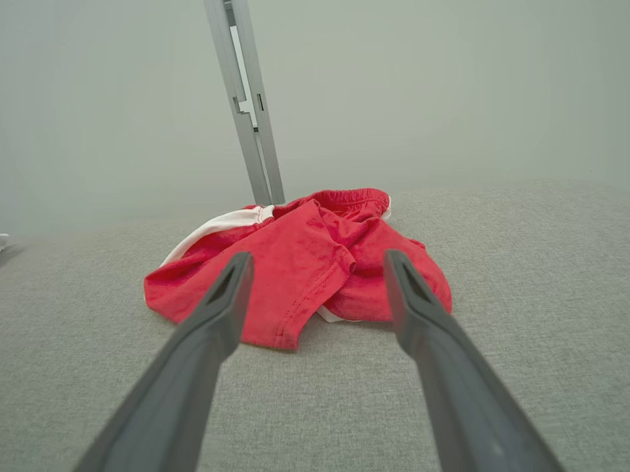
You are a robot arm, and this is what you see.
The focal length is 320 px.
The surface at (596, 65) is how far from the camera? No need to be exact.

0.63 meters or so.

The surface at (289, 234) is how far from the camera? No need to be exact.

0.27 meters or so.

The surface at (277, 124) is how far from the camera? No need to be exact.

0.72 meters or so.

